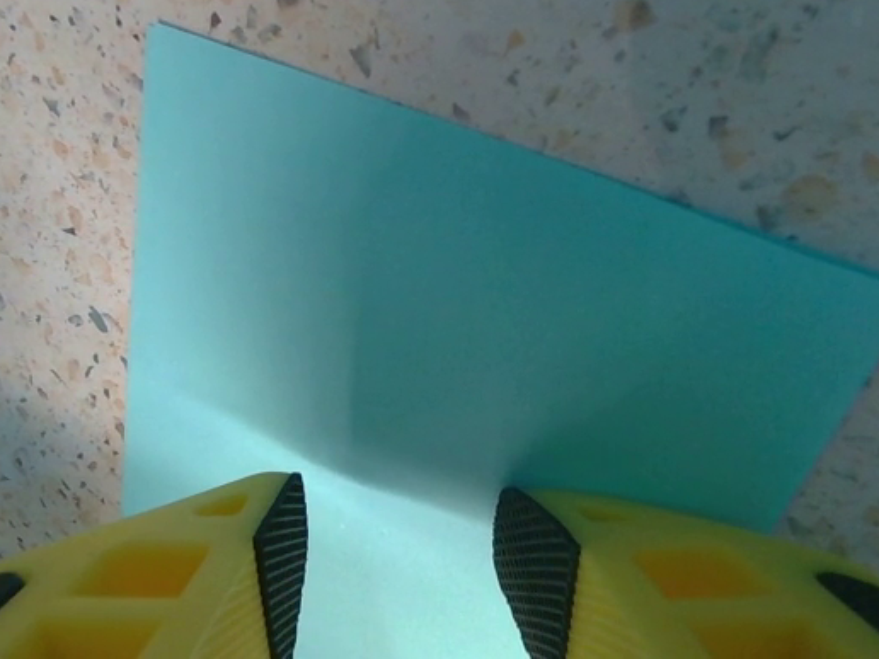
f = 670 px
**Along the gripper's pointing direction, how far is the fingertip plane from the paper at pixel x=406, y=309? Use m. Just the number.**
0.007

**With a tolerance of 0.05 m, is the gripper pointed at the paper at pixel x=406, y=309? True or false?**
True.

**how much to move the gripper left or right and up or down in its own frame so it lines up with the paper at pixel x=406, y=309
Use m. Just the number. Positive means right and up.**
(-0.001, 0.027)

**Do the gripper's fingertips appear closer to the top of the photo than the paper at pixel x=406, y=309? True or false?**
False.

